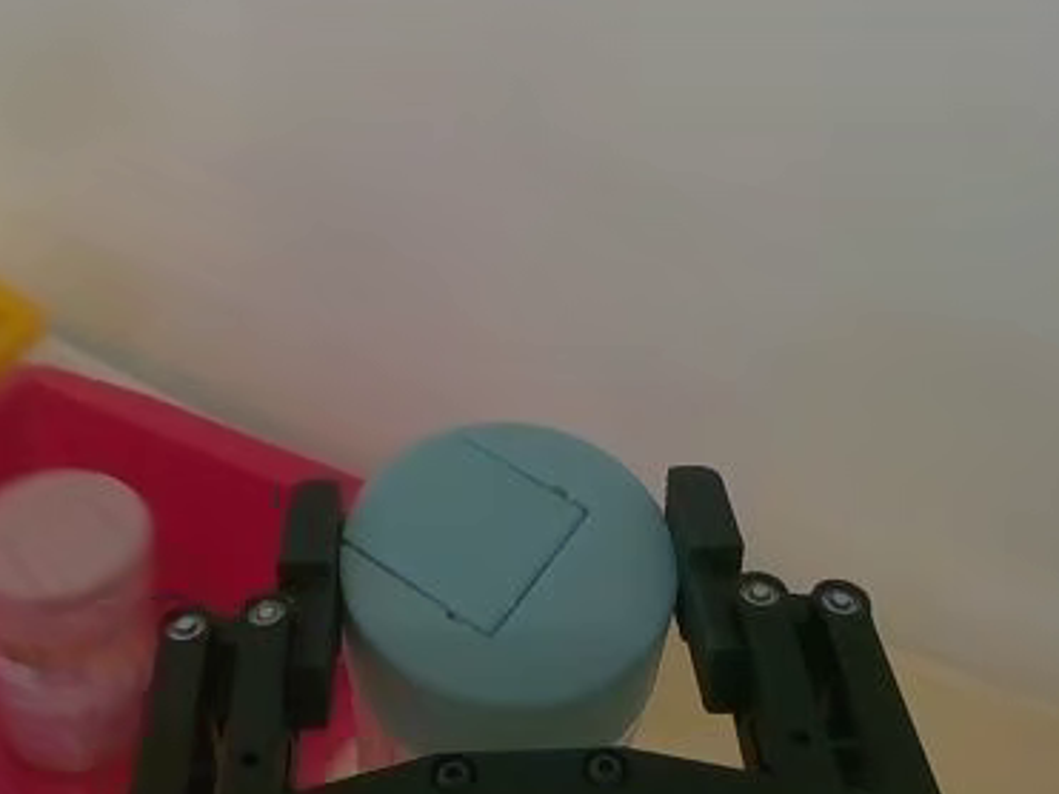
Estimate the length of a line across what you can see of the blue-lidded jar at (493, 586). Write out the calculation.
True size ≈ 4.7 cm
Endpoints: (344, 592), (675, 580)
Size in pixels = √((675 − 344)² + (592 − 580)²) = 331 px
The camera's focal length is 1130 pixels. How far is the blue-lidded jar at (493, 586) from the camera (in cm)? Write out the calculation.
Distance = focal length × true size ÷ size in pixels = 1130 × 4.7 ÷ 331 = 16.0 cm
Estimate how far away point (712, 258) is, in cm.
35.3
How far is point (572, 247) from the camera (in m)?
0.375
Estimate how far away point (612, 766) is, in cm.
11.5
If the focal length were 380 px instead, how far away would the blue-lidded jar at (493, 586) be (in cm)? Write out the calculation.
Distance = focal length × true size ÷ size in pixels = 380 × 4.7 ÷ 331 = 5.4 cm
